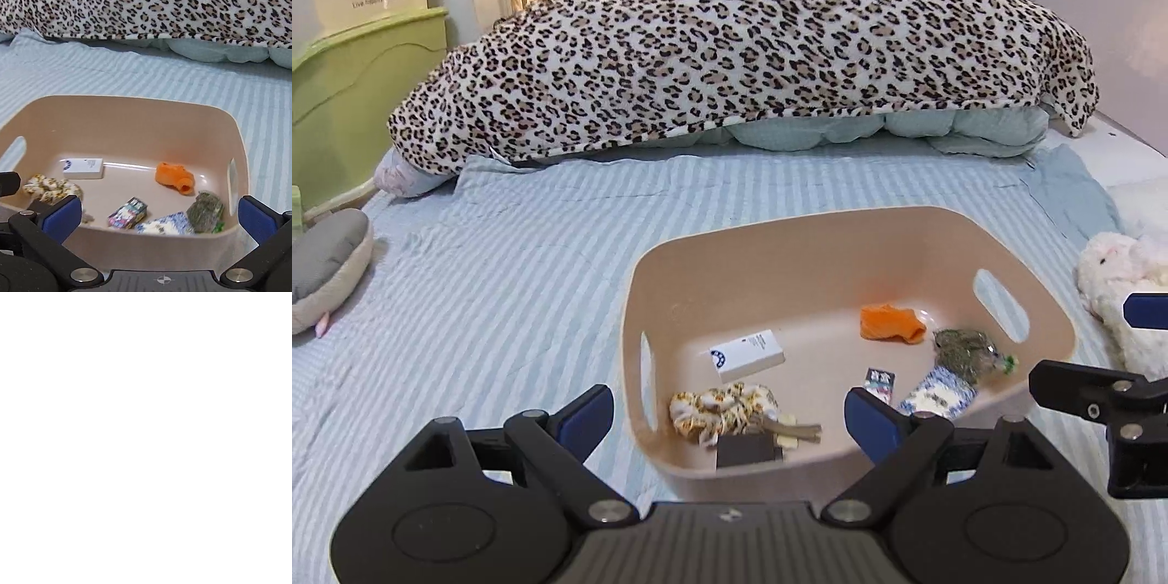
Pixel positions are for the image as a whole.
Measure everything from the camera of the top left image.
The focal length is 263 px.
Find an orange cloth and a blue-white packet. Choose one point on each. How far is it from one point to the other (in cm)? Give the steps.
Orange cloth: at (175, 175), depth ≈ 37.3 cm
Blue-white packet: at (165, 227), depth ≈ 30.3 cm
Offset across the image ≈ 5.5 cm
Depth offset = 37.3 - 30.3 = 7.0 cm
Total distance = sqrt(offset across the image^2 + depth offset^2) = sqrt(5.5^2 + 7.0^2) = 8.9 cm
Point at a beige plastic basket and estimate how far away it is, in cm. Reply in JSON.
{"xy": [129, 106], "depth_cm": 36.1}
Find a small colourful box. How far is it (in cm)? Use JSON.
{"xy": [127, 213], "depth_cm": 31.7}
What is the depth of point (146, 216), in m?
0.34
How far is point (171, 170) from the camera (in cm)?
37.8
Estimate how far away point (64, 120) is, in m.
0.38
